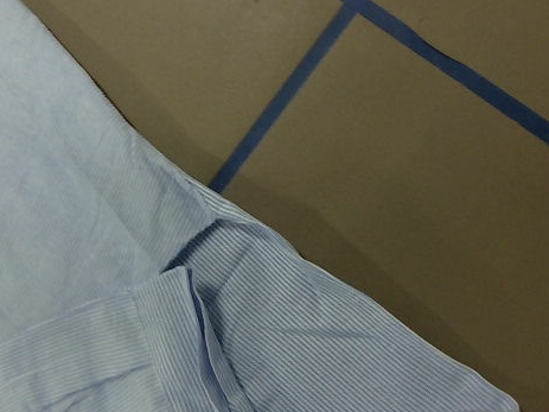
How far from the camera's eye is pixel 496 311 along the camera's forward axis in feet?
0.968

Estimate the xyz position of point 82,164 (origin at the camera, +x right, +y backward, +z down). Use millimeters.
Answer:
(-125, -354, -27)

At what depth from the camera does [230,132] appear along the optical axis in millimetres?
338

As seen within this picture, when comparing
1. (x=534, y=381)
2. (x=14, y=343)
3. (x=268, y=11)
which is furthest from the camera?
(x=14, y=343)

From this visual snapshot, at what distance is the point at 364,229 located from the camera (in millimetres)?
316

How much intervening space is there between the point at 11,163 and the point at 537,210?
13.05 inches

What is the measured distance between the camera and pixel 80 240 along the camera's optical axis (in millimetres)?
355

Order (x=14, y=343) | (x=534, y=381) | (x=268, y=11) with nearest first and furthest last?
(x=534, y=381)
(x=268, y=11)
(x=14, y=343)

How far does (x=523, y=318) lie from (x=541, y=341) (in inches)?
0.54

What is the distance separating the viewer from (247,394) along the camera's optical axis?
32.2 centimetres

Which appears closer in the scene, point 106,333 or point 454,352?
point 454,352

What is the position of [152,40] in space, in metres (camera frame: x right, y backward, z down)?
(-0.080, -0.355, -0.108)

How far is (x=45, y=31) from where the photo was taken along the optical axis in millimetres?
363

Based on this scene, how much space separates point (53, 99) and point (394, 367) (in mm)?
270

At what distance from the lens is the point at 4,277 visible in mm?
371

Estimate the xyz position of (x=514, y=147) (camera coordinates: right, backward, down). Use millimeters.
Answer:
(129, -298, -31)

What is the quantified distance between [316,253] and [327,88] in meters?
0.098

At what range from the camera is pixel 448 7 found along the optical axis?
309mm

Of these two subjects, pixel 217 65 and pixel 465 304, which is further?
pixel 217 65

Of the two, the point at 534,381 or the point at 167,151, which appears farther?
the point at 167,151

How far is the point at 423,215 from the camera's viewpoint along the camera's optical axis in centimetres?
30.8

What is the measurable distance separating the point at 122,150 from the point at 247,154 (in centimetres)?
7.8

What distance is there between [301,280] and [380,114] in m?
0.106
